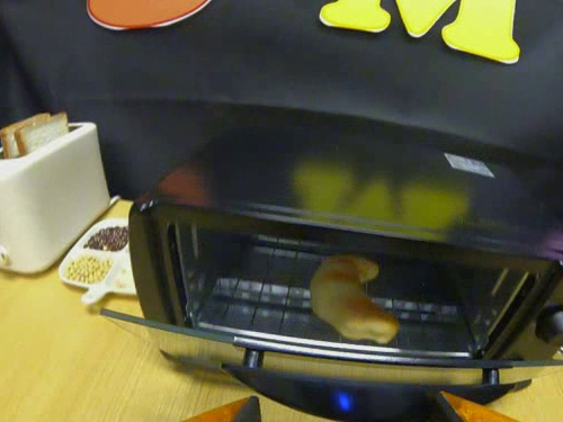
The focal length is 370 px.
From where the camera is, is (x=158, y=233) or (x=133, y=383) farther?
(x=133, y=383)

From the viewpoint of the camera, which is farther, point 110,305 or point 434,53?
point 434,53

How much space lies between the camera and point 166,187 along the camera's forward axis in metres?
0.238

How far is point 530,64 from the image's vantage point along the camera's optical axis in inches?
18.05

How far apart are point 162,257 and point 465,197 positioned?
0.236m

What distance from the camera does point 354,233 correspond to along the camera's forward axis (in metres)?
0.208

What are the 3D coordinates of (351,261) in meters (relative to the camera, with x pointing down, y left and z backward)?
(0.052, -0.064, -0.321)

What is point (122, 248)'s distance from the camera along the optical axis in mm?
454

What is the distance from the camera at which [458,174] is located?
1.033 ft

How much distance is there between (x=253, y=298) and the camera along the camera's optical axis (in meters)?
0.330

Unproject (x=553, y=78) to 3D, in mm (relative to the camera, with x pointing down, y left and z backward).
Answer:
(-286, -448, -454)

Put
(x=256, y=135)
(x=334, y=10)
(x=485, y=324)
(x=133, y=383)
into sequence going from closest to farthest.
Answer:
(x=485, y=324)
(x=133, y=383)
(x=256, y=135)
(x=334, y=10)

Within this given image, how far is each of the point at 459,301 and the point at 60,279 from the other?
474 mm

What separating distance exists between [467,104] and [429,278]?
0.355m

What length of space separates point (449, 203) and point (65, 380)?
39.4 centimetres

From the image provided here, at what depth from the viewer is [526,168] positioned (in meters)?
0.533

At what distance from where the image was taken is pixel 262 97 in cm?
56.8
